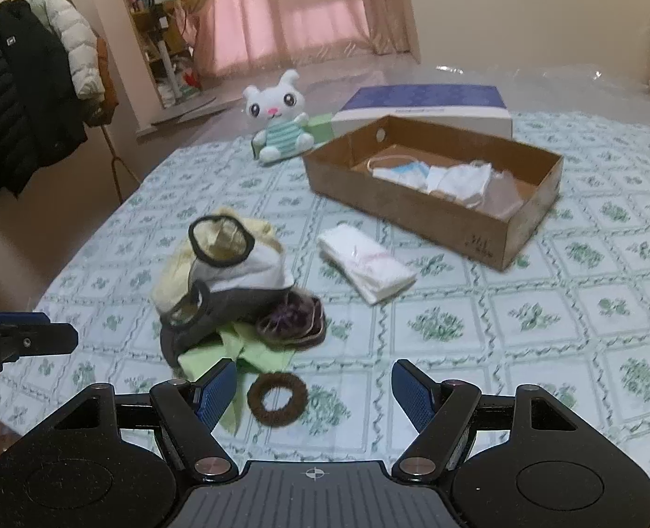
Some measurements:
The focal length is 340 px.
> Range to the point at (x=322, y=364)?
Approximately 308mm.
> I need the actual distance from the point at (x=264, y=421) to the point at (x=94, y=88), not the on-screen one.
Approximately 1205mm.
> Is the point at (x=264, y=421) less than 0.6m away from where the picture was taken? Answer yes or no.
Yes.
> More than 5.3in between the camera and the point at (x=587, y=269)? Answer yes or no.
Yes.
